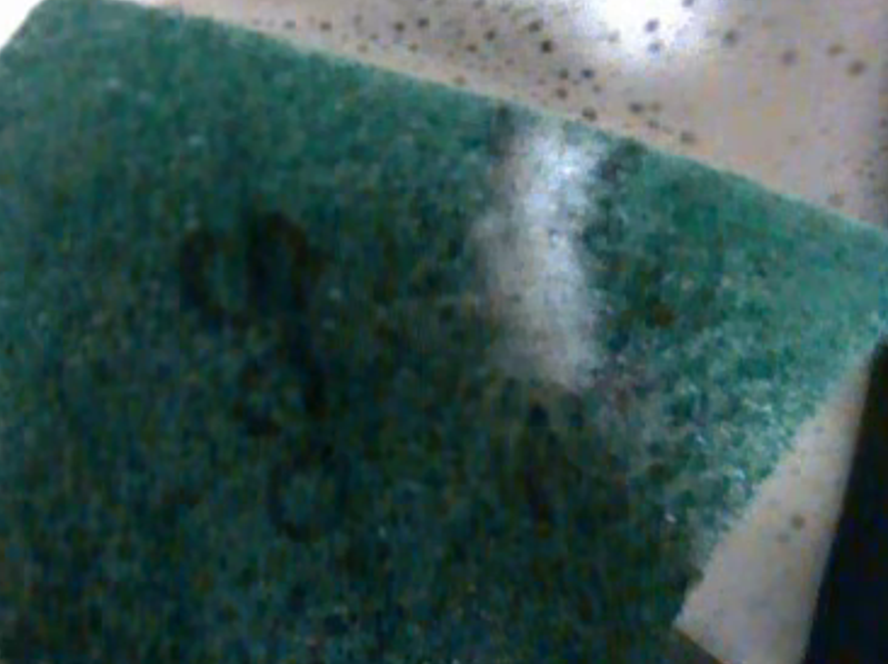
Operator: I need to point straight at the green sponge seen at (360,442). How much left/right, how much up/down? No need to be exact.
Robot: right 0 cm and up 3 cm
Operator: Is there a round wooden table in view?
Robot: no
